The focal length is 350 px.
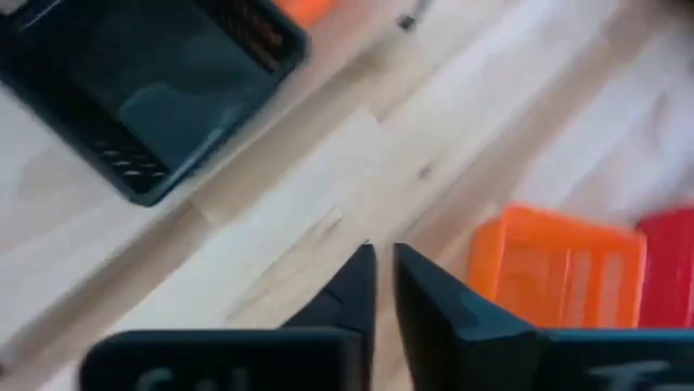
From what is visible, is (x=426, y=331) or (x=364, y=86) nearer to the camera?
(x=426, y=331)

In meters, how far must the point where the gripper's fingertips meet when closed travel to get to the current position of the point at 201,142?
0.166

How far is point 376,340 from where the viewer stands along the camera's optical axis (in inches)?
10.56

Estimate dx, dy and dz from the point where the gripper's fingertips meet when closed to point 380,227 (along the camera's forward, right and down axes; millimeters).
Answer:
(167, 13, 3)

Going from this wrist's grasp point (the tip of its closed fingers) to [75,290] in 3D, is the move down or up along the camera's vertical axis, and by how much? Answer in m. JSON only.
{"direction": "down", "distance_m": 0.035}

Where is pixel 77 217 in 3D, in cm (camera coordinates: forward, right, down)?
(20.7, -16.2, 1.1)

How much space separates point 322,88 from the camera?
0.279 m

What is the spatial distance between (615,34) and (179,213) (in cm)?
41.0

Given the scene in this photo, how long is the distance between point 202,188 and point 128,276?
0.080 meters

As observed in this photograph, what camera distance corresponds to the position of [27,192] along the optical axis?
0.203m

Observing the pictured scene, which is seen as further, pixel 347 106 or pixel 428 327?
pixel 347 106

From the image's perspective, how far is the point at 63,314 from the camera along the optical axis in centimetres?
24.0

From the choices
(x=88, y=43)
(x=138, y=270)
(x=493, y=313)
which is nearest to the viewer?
(x=493, y=313)

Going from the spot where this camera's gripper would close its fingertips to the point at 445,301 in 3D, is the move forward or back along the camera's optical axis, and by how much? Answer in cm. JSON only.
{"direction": "back", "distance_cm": 4.1}

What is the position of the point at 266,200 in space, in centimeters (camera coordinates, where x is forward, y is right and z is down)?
(26.6, -6.4, 0.1)

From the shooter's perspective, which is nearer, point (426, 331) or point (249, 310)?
point (426, 331)

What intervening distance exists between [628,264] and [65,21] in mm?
441

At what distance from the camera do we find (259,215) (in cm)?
26.4

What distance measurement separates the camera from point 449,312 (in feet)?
0.210

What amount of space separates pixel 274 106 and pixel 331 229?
9.9 centimetres

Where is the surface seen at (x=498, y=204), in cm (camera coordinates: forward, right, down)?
(29.1, 12.3, 0.5)

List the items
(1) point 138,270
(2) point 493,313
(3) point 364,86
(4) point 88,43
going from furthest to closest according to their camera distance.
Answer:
(3) point 364,86
(1) point 138,270
(4) point 88,43
(2) point 493,313

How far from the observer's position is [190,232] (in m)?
0.256

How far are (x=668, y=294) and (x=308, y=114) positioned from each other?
323 mm

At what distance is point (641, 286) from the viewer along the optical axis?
0.272m

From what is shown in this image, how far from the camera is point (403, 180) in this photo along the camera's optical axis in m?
0.282

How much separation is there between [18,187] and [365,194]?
0.219 m
